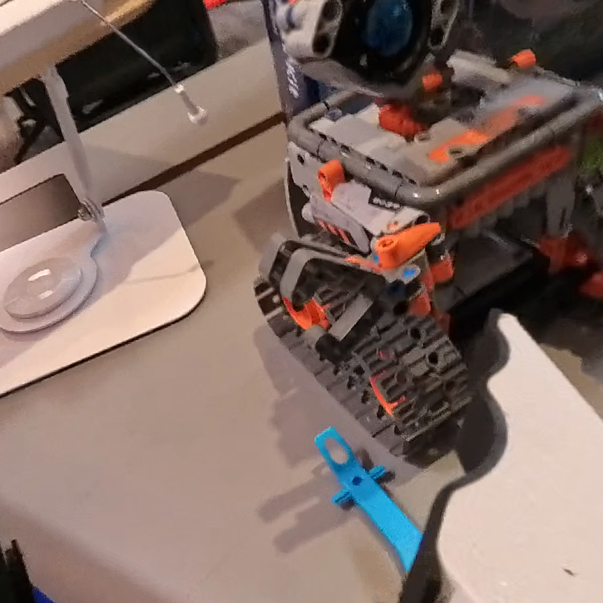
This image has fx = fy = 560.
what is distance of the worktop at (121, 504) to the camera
0.268 m

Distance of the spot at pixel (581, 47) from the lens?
0.432 m

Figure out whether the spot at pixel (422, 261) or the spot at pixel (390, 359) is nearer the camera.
the spot at pixel (422, 261)

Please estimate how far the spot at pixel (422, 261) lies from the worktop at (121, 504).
0.189 m

